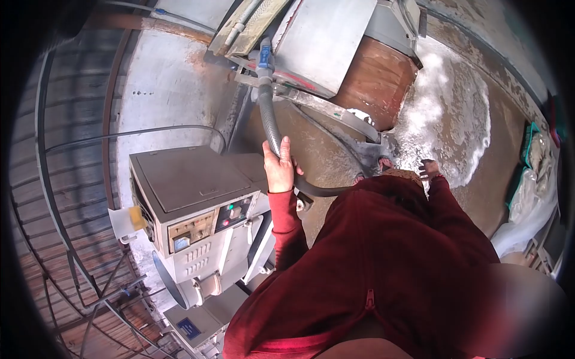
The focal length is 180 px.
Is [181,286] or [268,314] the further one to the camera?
[181,286]

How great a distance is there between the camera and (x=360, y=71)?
87.7 cm

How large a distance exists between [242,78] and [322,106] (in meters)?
0.48

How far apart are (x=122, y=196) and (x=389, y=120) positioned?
7.198 feet

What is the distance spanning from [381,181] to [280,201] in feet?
0.82

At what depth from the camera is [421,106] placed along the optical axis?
3.086 feet

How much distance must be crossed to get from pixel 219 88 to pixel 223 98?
0.12m

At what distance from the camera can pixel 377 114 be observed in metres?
0.91

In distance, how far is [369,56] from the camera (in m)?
0.83

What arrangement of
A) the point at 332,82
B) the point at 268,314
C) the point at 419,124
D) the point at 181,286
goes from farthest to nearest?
1. the point at 419,124
2. the point at 181,286
3. the point at 332,82
4. the point at 268,314

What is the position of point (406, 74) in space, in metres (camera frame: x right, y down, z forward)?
(0.683, -0.641, 0.789)

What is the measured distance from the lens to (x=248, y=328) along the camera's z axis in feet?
0.53

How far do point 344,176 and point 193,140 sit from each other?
1489mm

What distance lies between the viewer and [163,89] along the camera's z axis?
42.53 inches

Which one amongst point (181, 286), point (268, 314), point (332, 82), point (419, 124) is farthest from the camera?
point (419, 124)

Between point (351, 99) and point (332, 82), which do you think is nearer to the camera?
point (332, 82)

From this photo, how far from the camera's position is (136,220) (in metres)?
0.53

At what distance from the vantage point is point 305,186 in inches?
16.18

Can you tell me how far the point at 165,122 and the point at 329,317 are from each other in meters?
1.71

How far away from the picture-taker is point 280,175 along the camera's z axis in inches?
13.21

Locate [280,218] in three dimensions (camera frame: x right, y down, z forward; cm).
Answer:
(-2.2, 6.7, 34.3)

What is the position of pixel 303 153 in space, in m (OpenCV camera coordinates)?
(0.095, -0.244, 1.493)

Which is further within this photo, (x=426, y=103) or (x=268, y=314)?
(x=426, y=103)
